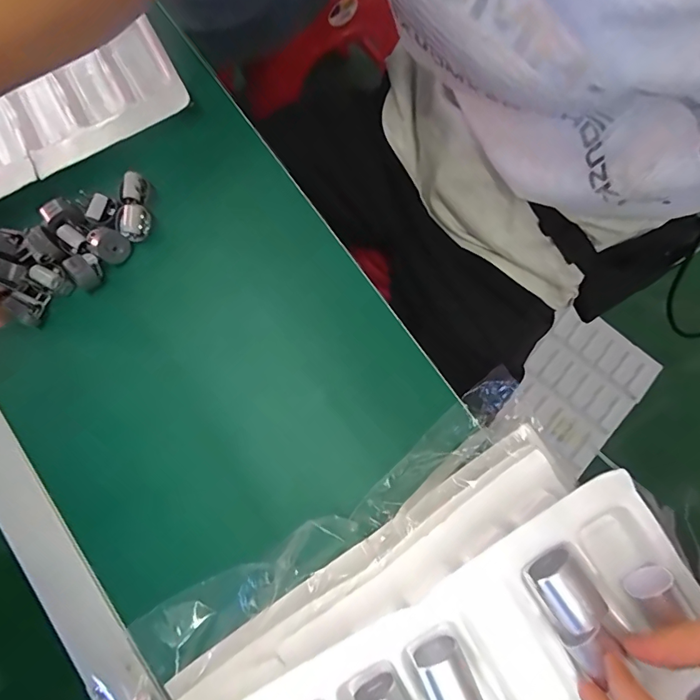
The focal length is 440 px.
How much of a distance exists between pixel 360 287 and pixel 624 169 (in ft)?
0.669

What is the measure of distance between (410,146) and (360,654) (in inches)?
18.88

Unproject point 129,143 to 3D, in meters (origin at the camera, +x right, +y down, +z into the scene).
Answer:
(-0.182, -0.170, 0.363)

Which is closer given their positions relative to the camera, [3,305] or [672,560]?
[672,560]

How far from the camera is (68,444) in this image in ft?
1.094

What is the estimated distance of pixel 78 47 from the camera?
0.300m

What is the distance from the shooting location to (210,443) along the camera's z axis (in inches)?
13.98

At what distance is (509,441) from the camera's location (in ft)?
1.062

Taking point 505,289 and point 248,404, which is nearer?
point 248,404

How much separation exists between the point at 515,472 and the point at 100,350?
1.078 feet

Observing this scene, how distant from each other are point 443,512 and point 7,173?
16.97 inches

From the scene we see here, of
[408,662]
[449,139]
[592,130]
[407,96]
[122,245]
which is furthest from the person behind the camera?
[407,96]

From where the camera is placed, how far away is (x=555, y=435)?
99.3 centimetres

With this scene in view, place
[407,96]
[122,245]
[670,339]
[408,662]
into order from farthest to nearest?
[670,339]
[407,96]
[122,245]
[408,662]

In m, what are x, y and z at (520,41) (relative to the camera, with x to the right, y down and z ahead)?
(0.102, -0.185, 0.264)

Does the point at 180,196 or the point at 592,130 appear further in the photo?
the point at 180,196

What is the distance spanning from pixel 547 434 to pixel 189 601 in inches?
35.38

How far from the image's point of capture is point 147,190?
14.28 inches

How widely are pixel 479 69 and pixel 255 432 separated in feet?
1.036

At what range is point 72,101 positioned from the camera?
1.217ft

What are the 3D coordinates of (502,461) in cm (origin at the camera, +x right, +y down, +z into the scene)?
(10.9, 8.0, 31.5)

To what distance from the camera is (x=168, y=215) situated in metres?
0.367

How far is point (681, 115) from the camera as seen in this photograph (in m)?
0.262
